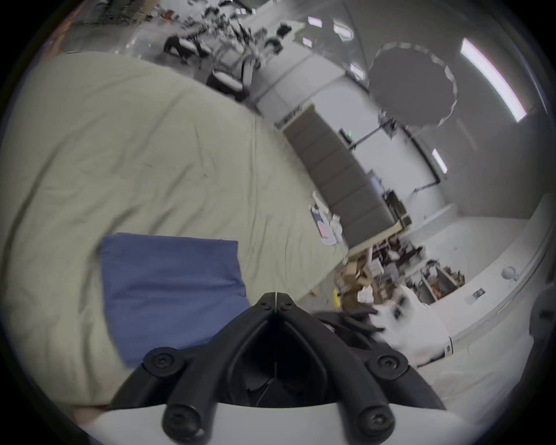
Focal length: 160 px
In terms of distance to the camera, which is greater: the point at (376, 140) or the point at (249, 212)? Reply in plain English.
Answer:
Of the two, the point at (376, 140) and the point at (249, 212), the farther is the point at (376, 140).
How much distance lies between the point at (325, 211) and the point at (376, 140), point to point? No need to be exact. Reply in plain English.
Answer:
The 3D distance between the point at (325, 211) and the point at (376, 140) comes to 740 cm.
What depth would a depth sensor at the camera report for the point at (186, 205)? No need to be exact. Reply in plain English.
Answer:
The depth at the point at (186, 205) is 29 cm.
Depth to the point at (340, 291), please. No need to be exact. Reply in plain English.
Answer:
The point at (340, 291) has a depth from the camera of 180 cm.
